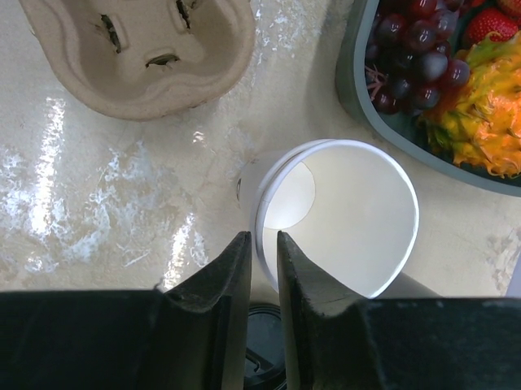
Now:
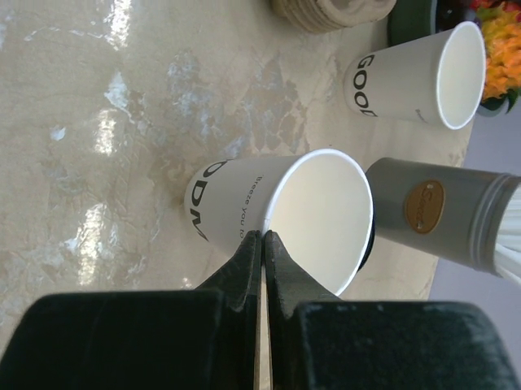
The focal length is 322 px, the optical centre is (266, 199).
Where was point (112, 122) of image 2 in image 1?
out of view
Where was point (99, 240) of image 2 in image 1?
out of view
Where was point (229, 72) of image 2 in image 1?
[70, 164]
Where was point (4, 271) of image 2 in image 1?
out of view
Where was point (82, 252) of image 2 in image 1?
out of view
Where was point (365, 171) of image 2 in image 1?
hidden
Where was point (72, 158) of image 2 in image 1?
out of view
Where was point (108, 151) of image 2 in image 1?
out of view
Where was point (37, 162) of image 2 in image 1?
out of view
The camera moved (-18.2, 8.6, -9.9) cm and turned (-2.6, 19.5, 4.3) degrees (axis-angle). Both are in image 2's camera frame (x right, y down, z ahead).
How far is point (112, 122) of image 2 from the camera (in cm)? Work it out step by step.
Match in image 1: out of view, so can't triangulate
Depth by eye ≈ 22.4 cm
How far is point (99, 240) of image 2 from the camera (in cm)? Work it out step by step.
Match in image 1: out of view, so can't triangulate
Depth by eye ≈ 23.5 cm
